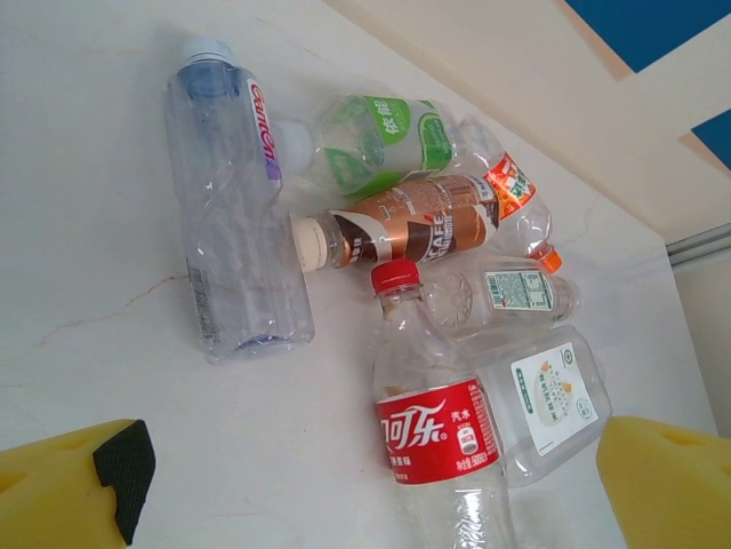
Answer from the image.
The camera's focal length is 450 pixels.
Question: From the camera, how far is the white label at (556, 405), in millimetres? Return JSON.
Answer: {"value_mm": 313}

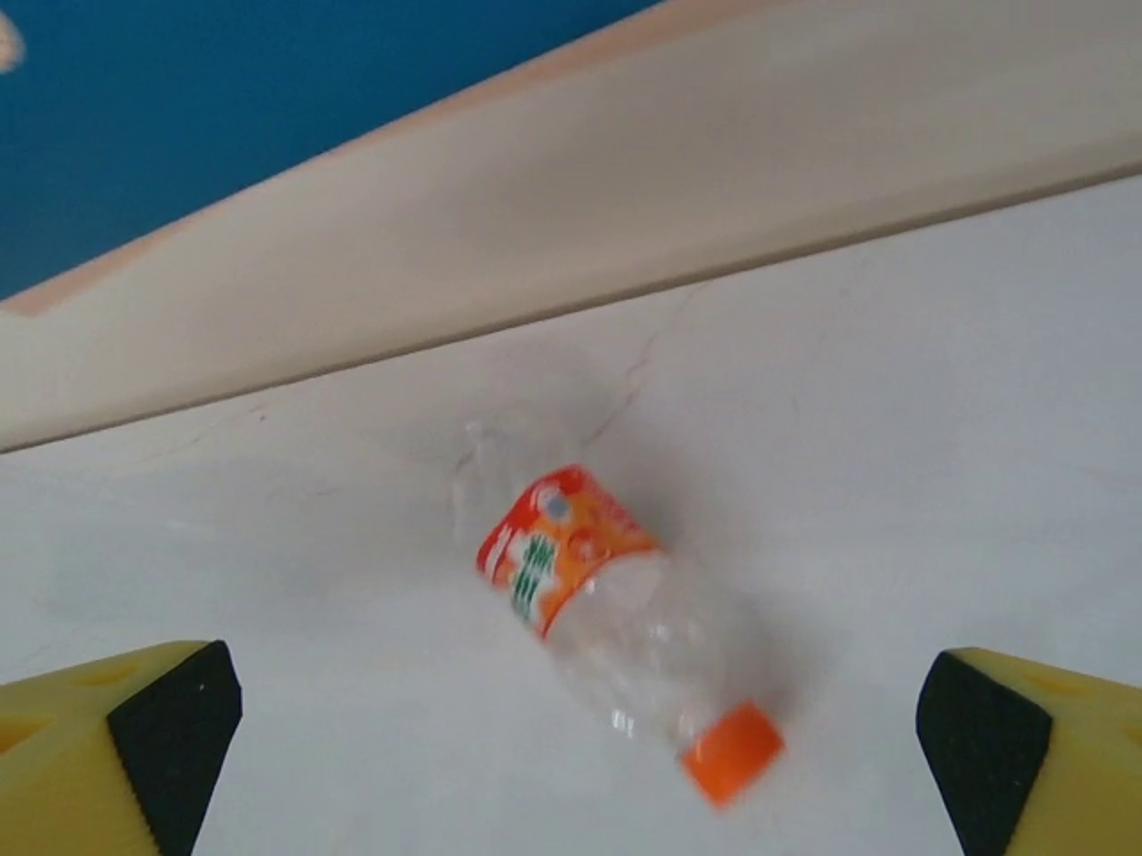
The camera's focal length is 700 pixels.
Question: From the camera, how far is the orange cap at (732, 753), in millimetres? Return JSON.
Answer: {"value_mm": 204}

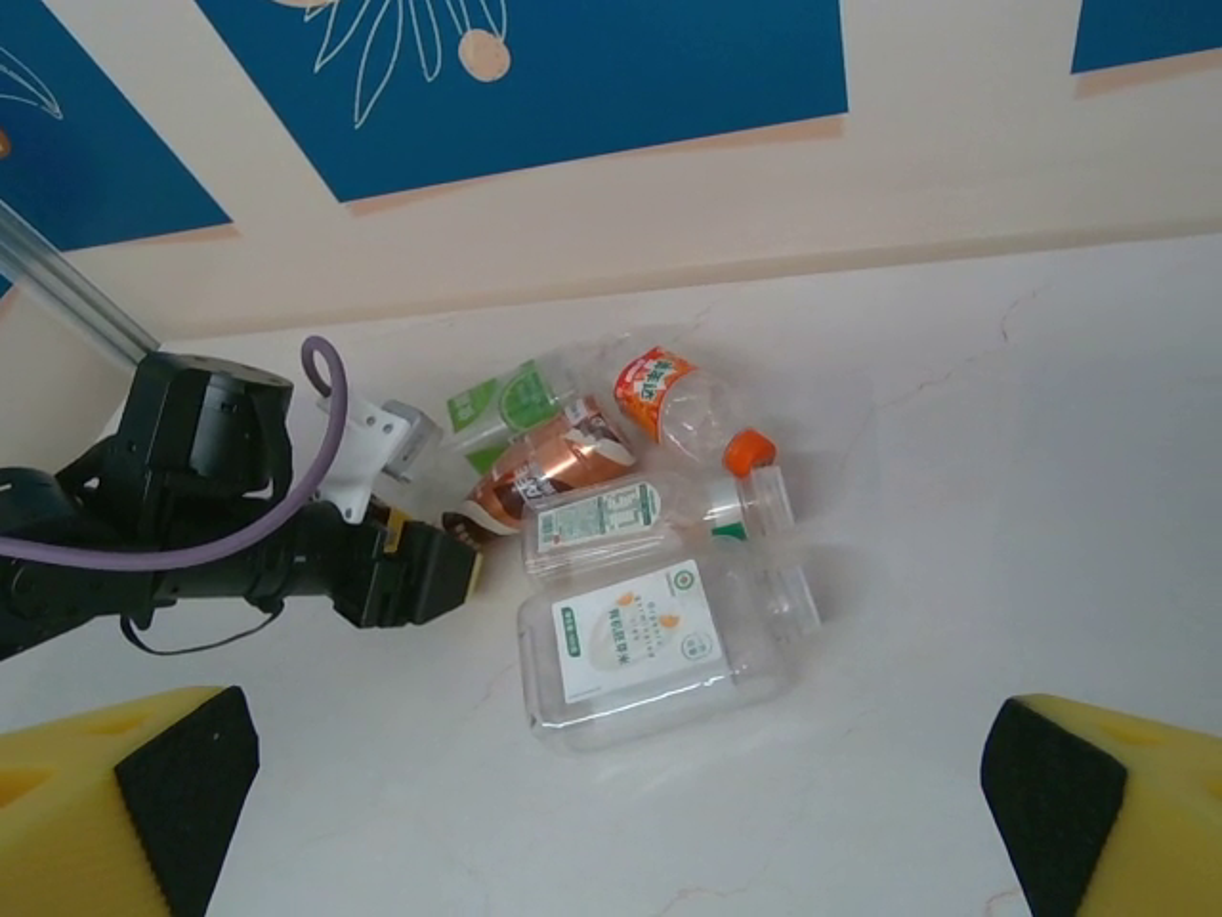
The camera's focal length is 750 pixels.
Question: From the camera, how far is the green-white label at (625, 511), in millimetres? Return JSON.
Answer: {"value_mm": 443}

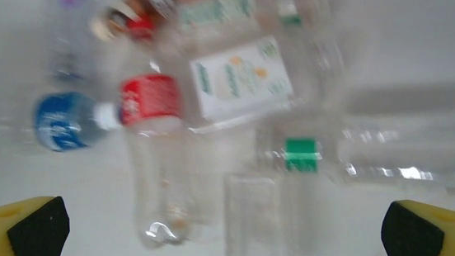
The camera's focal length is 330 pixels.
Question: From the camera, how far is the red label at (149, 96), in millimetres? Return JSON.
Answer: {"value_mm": 316}

